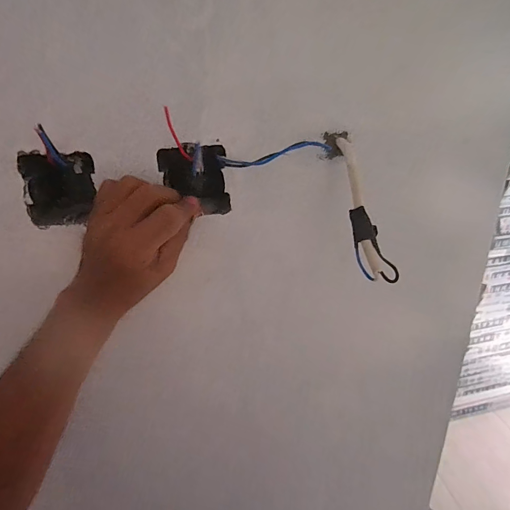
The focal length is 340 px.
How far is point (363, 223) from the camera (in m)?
0.29
